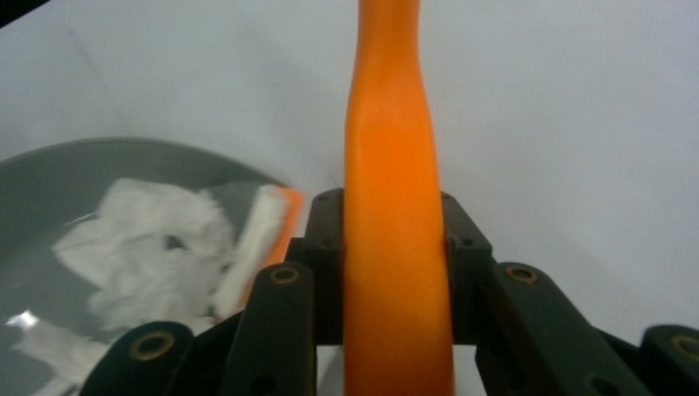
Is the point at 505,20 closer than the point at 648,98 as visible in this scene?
No

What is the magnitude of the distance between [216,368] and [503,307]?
0.053 meters

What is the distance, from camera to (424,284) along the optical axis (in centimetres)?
7.8

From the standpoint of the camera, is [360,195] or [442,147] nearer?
[360,195]

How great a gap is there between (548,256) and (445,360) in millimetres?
87

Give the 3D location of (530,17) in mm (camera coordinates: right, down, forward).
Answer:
(96, -96, 188)

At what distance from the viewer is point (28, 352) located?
155 millimetres

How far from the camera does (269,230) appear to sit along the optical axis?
0.160 meters

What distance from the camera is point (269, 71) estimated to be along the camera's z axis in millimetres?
199

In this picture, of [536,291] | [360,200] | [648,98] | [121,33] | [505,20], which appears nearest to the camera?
[536,291]

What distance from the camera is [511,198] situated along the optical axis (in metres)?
0.151

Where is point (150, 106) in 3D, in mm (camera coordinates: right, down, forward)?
(-113, -53, 204)

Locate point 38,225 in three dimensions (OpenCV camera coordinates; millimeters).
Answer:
(-158, 13, 181)

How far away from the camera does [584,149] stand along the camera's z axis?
0.508 ft

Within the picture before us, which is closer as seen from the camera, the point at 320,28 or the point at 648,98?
the point at 648,98

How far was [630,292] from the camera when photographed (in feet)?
0.427

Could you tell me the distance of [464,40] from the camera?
0.617 ft

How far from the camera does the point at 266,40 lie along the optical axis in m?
0.209

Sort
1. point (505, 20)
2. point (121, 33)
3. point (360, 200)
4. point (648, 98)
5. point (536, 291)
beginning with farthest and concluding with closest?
point (121, 33) → point (505, 20) → point (648, 98) → point (360, 200) → point (536, 291)

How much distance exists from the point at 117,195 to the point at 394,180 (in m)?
0.154

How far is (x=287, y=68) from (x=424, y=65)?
0.244ft

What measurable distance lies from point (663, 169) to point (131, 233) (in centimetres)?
23.6

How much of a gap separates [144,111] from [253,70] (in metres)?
0.067
